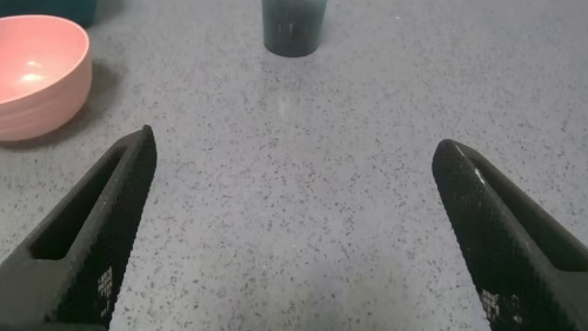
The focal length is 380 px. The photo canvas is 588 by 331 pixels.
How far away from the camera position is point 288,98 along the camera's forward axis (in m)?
0.42

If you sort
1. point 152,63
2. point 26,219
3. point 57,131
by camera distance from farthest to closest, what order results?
point 152,63, point 57,131, point 26,219

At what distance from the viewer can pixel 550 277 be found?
78 mm

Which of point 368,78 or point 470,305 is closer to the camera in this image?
point 470,305

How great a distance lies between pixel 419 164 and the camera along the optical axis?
367 millimetres

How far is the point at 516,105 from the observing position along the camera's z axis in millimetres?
441

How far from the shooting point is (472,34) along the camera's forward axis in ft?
1.80

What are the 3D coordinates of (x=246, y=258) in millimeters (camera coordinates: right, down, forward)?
(-36, 70, 285)

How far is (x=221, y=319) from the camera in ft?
0.83

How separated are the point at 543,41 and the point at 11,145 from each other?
66.1cm

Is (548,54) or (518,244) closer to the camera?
(518,244)

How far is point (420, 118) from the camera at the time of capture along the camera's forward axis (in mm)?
413

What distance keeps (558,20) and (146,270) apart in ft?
2.17

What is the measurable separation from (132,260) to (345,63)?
0.34 metres

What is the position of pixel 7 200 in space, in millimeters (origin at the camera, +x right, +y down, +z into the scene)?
(-241, 30, 300)

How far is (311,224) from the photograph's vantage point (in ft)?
1.02
